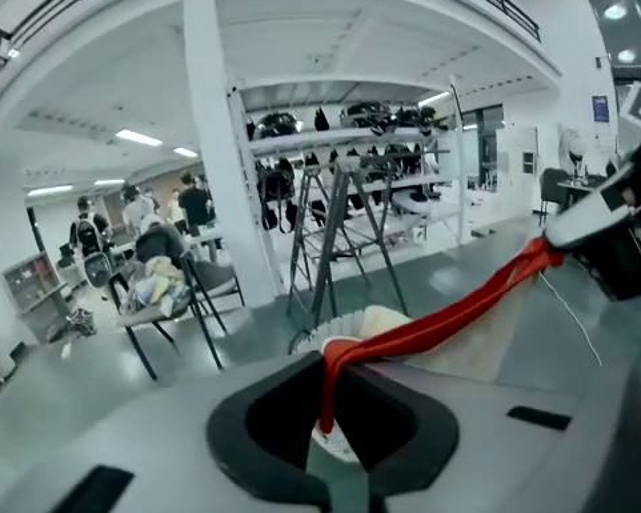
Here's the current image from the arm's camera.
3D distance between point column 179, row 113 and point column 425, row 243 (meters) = 4.44
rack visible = Yes
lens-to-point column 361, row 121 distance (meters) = 1.39
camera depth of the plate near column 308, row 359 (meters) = Plate not visible
